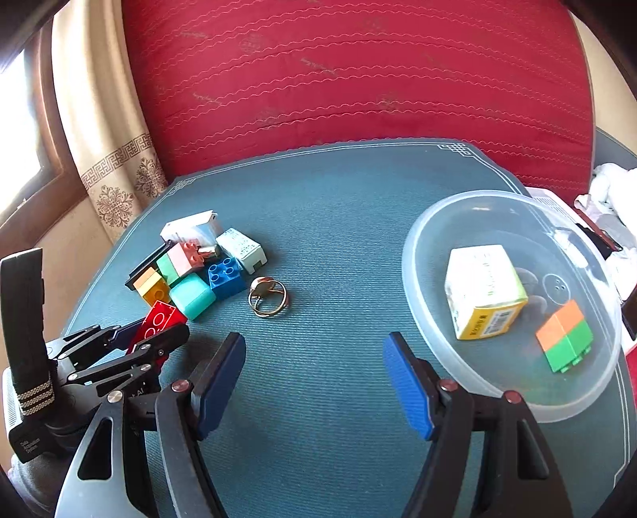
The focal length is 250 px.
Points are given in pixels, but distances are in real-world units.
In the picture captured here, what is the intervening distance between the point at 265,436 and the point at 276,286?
0.133m

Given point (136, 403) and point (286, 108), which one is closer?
point (136, 403)

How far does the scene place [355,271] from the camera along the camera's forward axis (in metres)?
0.219

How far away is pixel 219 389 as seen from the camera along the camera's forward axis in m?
0.079

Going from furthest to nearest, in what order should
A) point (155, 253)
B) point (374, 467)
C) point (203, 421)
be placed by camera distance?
point (155, 253) > point (374, 467) > point (203, 421)

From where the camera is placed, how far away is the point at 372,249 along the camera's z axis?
0.771 ft

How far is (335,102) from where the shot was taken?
1.621 ft

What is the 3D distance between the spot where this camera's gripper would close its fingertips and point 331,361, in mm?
45

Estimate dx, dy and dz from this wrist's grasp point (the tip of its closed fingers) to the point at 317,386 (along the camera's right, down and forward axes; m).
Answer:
(0.002, 0.040, 0.024)

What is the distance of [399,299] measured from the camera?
18.8 cm

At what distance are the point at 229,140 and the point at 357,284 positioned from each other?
1.920 ft

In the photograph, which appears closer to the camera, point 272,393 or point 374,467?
point 374,467

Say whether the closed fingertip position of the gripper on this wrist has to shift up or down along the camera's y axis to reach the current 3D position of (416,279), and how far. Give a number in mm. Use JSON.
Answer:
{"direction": "up", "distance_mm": 32}

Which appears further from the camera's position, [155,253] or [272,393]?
[155,253]

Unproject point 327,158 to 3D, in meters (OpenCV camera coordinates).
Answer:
(0.027, -0.219, 0.433)

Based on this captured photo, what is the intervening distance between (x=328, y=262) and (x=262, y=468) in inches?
7.22

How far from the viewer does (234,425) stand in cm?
14.0

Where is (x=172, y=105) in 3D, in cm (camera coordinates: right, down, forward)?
(-41.3, -48.8, 50.1)

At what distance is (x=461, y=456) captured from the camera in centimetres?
4.1

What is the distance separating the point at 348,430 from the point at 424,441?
0.161 ft

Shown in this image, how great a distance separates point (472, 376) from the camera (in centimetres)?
10.0

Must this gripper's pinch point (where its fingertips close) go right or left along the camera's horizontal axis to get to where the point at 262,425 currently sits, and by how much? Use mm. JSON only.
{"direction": "left", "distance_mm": 35}

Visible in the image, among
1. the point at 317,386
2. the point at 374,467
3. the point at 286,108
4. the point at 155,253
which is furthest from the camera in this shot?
the point at 286,108

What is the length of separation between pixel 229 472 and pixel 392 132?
2.254 feet

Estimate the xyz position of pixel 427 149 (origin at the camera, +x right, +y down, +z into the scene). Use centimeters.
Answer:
(23.0, -25.0, 41.0)

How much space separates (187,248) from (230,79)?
0.538m

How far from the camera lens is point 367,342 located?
168 mm
